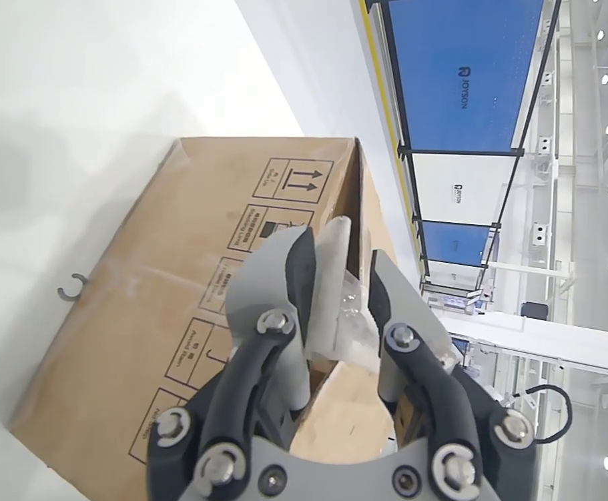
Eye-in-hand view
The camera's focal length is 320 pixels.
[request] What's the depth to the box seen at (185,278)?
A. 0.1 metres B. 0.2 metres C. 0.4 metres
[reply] B
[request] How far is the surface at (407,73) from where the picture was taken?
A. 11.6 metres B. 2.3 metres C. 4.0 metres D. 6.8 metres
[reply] B
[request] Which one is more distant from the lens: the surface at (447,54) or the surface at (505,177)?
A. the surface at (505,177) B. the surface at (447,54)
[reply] A
